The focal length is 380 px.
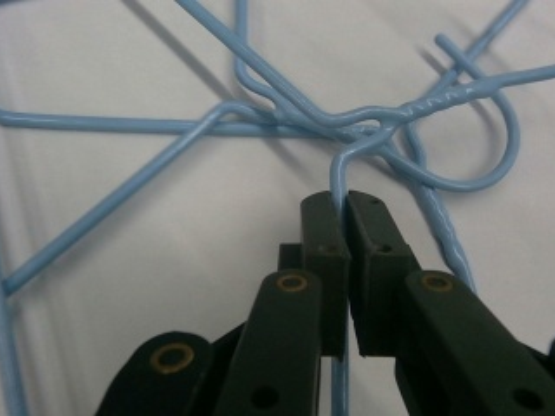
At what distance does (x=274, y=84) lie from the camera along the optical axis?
0.441ft

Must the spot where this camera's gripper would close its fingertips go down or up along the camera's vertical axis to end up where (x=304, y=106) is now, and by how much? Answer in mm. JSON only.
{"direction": "up", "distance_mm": 42}

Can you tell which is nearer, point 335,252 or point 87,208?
point 335,252

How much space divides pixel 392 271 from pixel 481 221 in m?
0.077

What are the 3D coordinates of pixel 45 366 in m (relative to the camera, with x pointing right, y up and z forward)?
(-0.066, -0.046, 0.112)

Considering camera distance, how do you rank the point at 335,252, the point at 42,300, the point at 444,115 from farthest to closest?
1. the point at 444,115
2. the point at 42,300
3. the point at 335,252

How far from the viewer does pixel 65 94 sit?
0.444 ft

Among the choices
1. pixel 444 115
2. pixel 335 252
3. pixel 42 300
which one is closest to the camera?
pixel 335 252

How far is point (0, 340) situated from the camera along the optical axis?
11.3cm

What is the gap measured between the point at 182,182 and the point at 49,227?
4.3 centimetres

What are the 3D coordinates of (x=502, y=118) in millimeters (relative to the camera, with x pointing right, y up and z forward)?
(88, 35, 141)

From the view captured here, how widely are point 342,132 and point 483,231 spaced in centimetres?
6.1

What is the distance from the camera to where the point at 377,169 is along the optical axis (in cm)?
13.3

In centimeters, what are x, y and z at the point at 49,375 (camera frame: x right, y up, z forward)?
(-6.5, -4.8, 11.2)

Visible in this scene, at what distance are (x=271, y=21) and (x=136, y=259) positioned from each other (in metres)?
0.102

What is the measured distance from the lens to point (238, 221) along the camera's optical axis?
0.126 m

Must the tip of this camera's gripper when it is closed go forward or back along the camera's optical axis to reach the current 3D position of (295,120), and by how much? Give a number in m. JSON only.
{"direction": "forward", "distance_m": 0.022}

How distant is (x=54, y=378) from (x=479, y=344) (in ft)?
0.373

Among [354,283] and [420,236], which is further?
[420,236]

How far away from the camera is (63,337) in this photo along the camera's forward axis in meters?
0.115

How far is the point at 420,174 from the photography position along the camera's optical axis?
129 mm

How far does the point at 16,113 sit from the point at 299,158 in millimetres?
95

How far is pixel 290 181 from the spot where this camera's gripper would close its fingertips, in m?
0.027

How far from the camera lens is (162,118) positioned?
134 mm

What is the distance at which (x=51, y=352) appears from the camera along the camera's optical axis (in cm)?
11.3

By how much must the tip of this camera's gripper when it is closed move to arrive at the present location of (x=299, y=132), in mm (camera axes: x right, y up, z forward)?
(-9, 33, 23)
